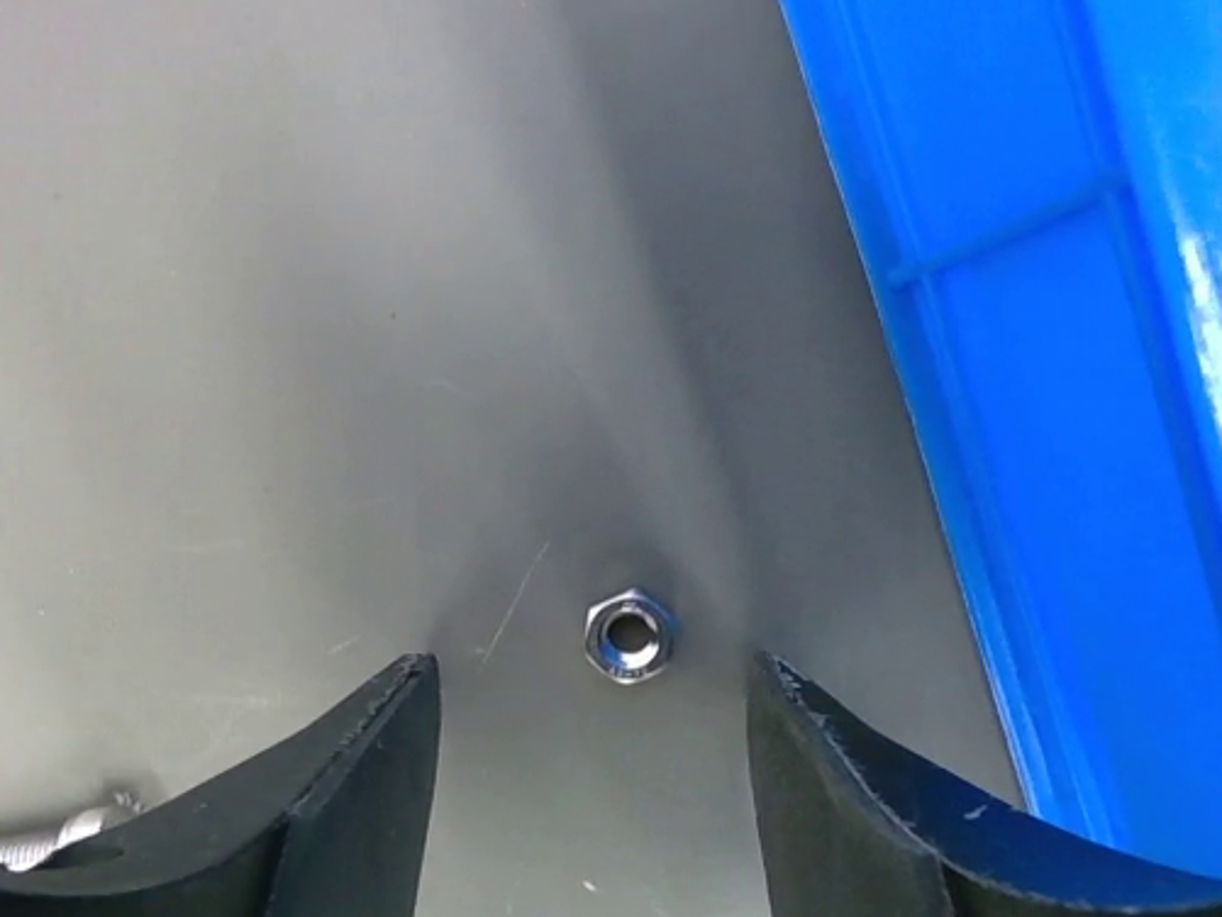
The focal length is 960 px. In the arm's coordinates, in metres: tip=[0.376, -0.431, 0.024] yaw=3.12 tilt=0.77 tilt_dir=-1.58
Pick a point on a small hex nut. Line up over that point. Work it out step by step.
Small hex nut: pixel (628, 640)
Spot straight below the gripper: (589, 674)
Gap right in the picture: about 0.006 m
Gap up in the picture: about 0.005 m
Picture right, in the arm's axes = (cos(yaw), sin(yaw)) = (cos(3.12), sin(3.12)) = (-1.000, 0.022)
Picture up, in the arm's axes = (-sin(yaw), cos(yaw)) = (-0.022, -1.000)
Move = gap right * picture right + gap up * picture up = 0.006 * (-1.000, 0.022) + 0.005 * (-0.022, -1.000) = (-0.006, -0.005) m
New position = tip + move = (0.376, -0.431) + (-0.006, -0.005) = (0.370, -0.436) m
Length of the move = sqrt((-0.006)^2 + (-0.005)^2) = 0.008 m
Lined up already (within 0.02 m)? 0.008 < 0.02, so yes
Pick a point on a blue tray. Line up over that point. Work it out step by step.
Blue tray: pixel (1142, 125)
Spot straight below the gripper: (589, 674)
Gap right in the picture: about 0.037 m
Gap up in the picture: about 0.055 m
Picture right, in the arm's axes = (cos(yaw), sin(yaw)) = (cos(3.12), sin(3.12)) = (-1.000, 0.022)
Picture up, in the arm's axes = (-sin(yaw), cos(yaw)) = (-0.022, -1.000)
Move = gap right * picture right + gap up * picture up = 0.037 * (-1.000, 0.022) + 0.055 * (-0.022, -1.000) = (-0.038, -0.054) m
New position = tip + move = (0.376, -0.431) + (-0.038, -0.054) = (0.338, -0.485) m
Length of the move = sqrt((-0.038)^2 + (-0.054)^2) = 0.066 m
Lined up already (within 0.02 m)? 0.066 >= 0.02, so no
